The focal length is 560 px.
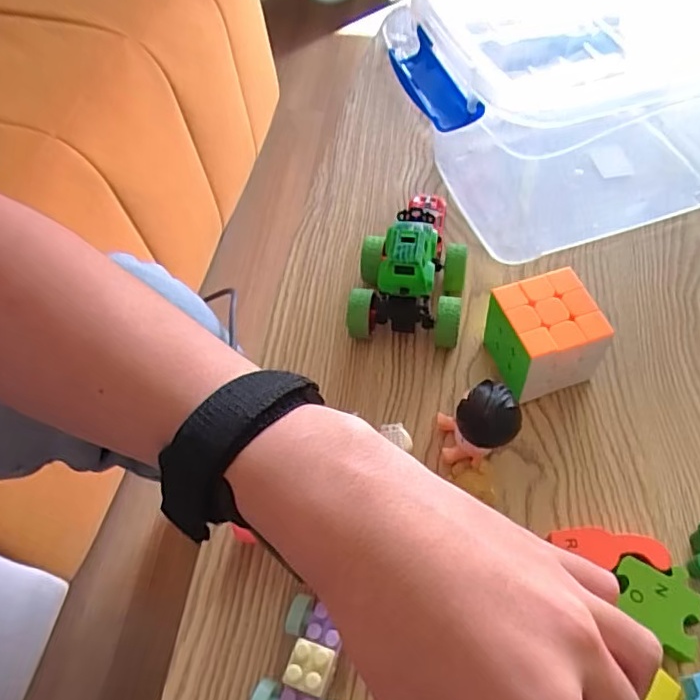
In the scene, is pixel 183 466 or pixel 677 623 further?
pixel 677 623

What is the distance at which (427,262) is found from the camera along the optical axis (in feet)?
1.17

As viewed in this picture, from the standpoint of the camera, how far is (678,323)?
38.5 cm

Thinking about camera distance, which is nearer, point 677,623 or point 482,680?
point 482,680

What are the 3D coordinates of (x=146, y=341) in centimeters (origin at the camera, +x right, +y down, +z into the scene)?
(-7.9, -0.4, 22.9)

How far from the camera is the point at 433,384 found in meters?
0.38

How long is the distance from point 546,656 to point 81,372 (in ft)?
0.63

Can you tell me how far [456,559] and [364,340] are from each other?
0.23 m

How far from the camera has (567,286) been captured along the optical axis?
0.34 meters

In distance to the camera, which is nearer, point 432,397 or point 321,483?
point 321,483

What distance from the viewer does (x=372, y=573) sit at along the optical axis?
0.593 feet

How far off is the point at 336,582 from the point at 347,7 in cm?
151.5

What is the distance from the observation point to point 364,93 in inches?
21.86

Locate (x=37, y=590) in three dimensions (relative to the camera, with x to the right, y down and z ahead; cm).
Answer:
(-32.8, 25.4, 63.5)

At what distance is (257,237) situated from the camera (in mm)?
1197

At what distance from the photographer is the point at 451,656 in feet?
0.56

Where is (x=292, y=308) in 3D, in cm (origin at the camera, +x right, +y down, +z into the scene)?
(-4.1, -3.1, 42.5)

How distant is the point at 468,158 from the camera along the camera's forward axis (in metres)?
0.49

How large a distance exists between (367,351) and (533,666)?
251mm

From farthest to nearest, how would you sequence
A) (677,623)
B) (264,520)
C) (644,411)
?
(644,411) > (677,623) > (264,520)

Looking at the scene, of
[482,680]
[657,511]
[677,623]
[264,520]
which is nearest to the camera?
[482,680]

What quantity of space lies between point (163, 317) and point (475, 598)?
161 millimetres

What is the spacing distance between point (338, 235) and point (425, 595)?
33.6cm
